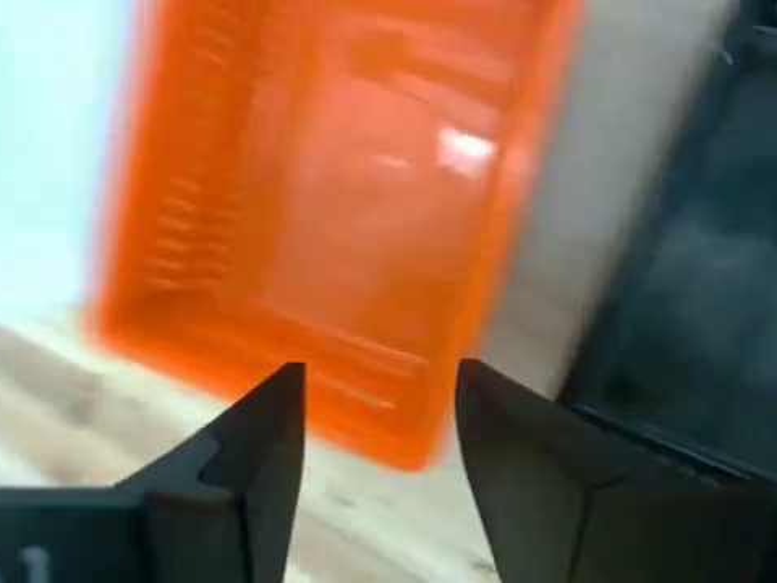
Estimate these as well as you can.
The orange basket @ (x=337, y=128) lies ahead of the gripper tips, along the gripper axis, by 0.150 m.
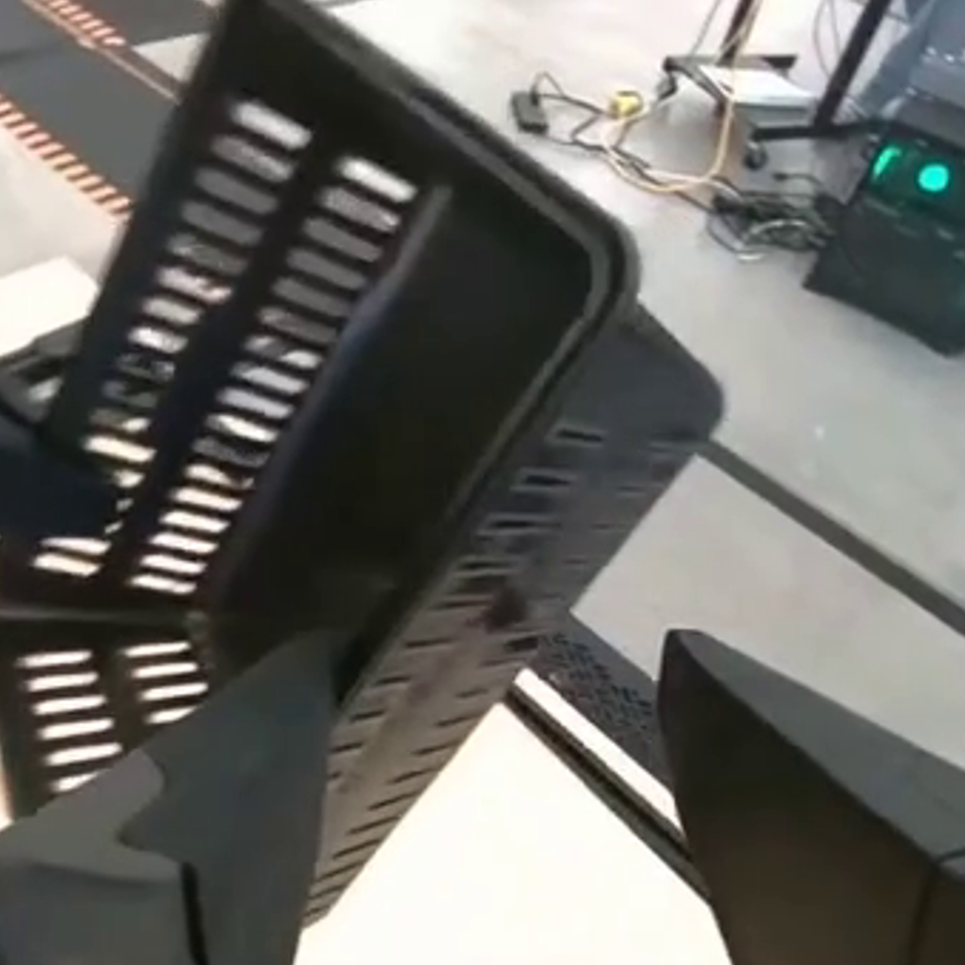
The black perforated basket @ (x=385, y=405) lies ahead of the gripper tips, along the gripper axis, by 0.103 m.
